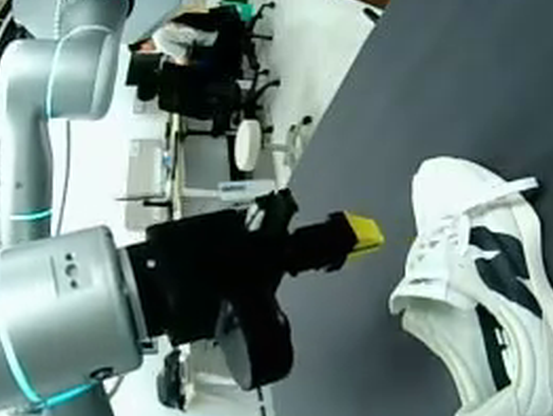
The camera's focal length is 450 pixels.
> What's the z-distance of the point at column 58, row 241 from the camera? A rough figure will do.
0.24m
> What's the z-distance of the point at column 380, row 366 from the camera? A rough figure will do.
0.58m
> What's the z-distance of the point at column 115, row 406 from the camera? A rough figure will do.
2.88m
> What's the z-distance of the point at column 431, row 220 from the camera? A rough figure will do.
0.39m
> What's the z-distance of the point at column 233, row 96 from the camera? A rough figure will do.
3.60m
